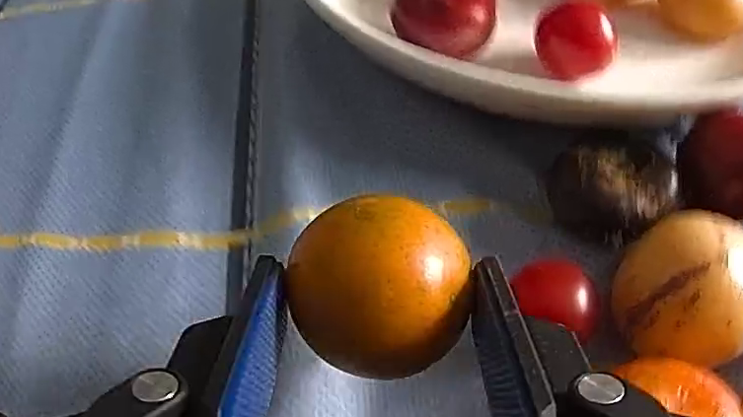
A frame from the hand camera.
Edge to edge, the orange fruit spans 36 millimeters.
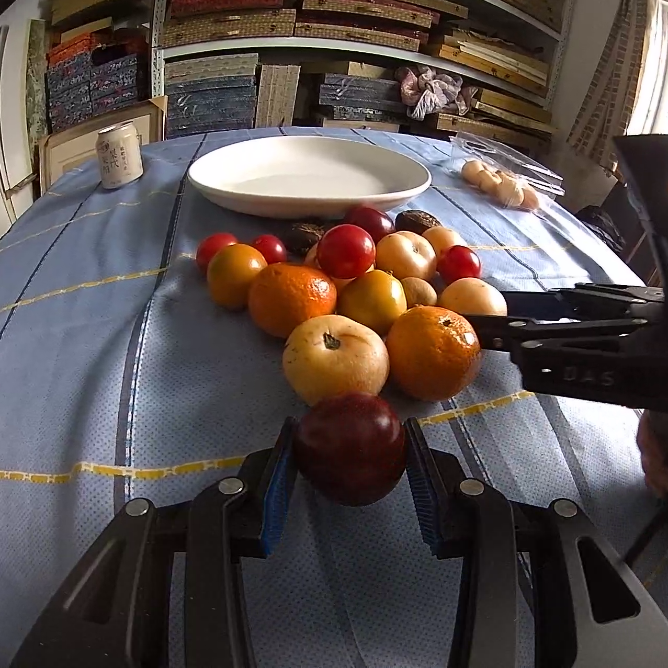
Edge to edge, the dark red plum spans 36 millimeters.
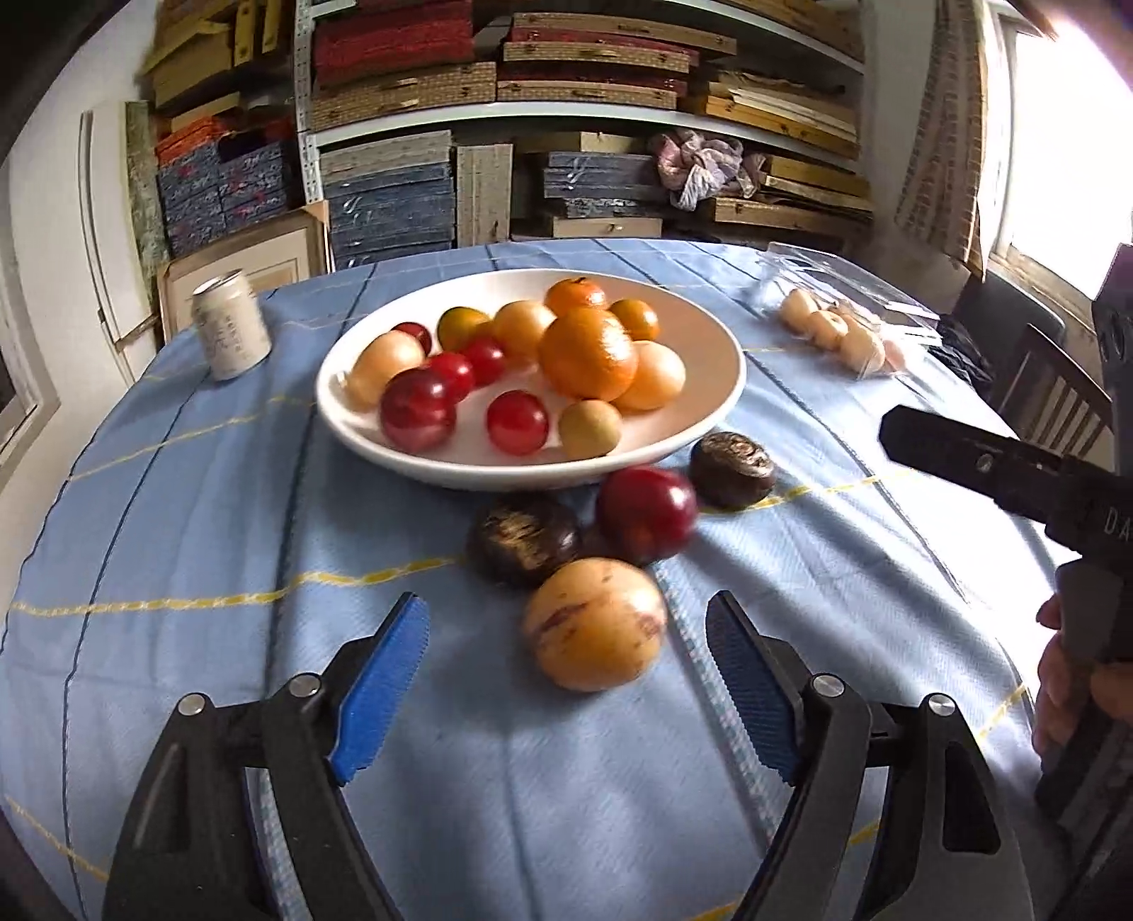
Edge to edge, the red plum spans 38 millimeters.
